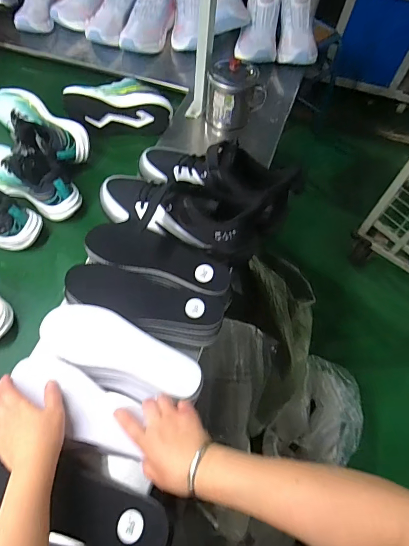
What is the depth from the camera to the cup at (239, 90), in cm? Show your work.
Edges: (233, 58), (233, 130)
True size across the view ≈ 15.3 cm
Size in pixels = 130 - 58 = 72 px
Focal length ≈ 370 px
Distance = focal length * true size / size in pixels = 370 * 15.3 / 72 = 78.6 cm
